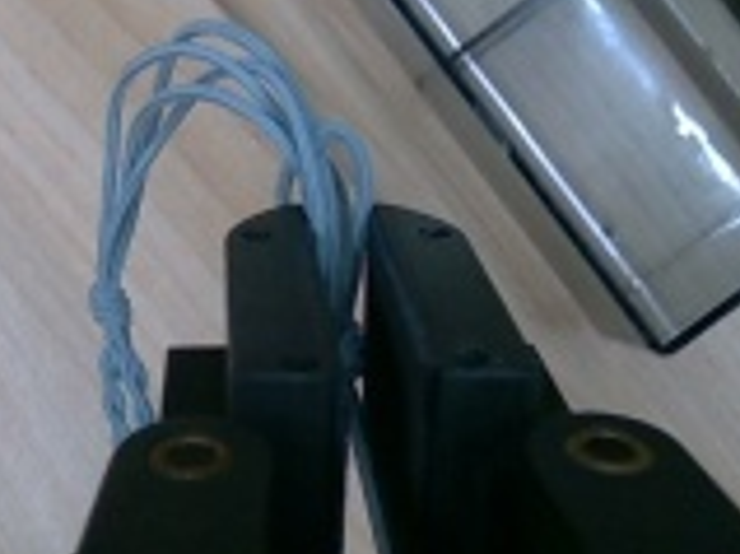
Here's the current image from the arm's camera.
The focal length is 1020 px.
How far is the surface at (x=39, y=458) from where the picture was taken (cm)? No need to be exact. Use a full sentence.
The range from the camera to the surface at (x=39, y=458) is 21 cm.

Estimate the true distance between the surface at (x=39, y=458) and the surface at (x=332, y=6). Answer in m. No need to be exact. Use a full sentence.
The distance of the surface at (x=39, y=458) from the surface at (x=332, y=6) is about 0.11 m.

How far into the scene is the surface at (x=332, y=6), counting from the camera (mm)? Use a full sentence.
The distance between the lens and the surface at (x=332, y=6) is 210 mm.

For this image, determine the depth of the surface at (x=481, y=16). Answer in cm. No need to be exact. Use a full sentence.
Relative to the camera, the surface at (x=481, y=16) sits at a depth of 21 cm.

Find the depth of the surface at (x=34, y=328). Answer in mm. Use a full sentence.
The distance between the lens and the surface at (x=34, y=328) is 207 mm.

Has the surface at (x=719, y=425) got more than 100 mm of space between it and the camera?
yes

